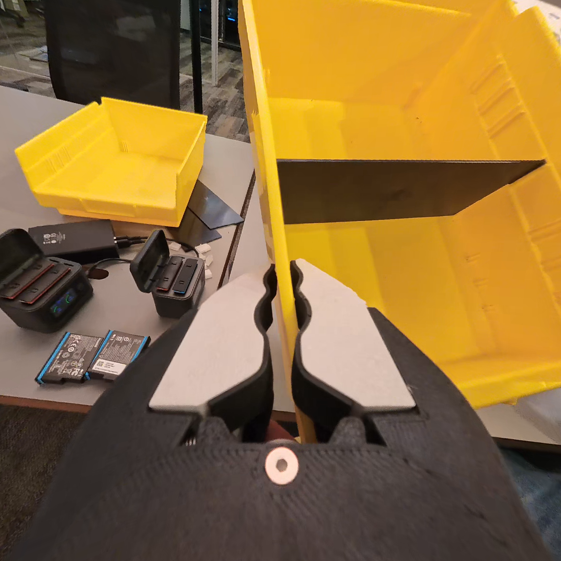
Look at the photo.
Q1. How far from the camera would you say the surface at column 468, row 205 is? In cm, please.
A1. Approximately 22.7 centimetres.

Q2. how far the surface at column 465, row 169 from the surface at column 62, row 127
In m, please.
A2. About 0.575 metres apart.

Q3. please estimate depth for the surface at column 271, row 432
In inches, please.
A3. Estimated at 11.3 inches.

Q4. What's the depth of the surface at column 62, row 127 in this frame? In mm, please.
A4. Somewhere near 438 millimetres.

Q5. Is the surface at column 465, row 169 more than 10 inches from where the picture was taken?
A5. No.

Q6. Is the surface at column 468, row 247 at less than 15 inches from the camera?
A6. Yes.

